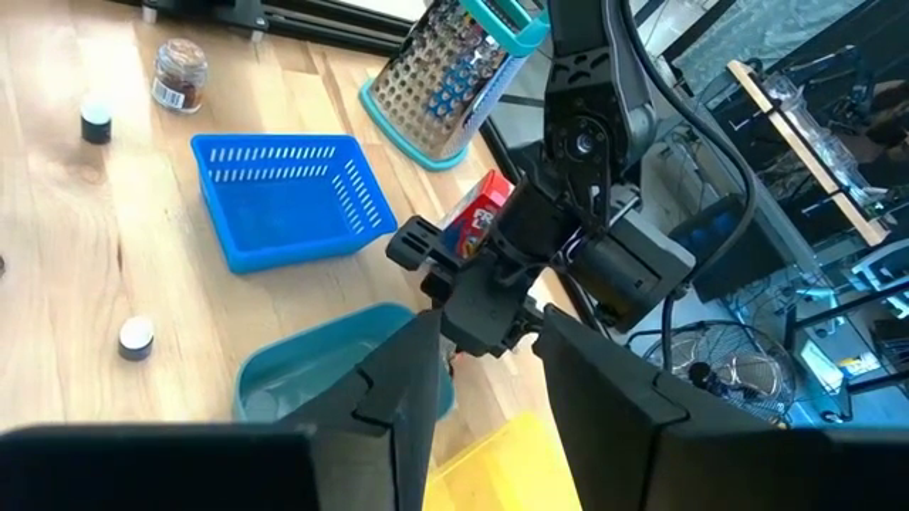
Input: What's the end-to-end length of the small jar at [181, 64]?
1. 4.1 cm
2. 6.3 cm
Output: 2.
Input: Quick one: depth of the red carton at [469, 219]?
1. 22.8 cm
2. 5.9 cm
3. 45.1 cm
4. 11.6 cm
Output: 3.
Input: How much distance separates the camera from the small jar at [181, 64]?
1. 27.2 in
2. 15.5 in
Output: 2.
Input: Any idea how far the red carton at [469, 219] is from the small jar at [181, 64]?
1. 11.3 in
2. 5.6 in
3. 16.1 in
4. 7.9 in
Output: 1.
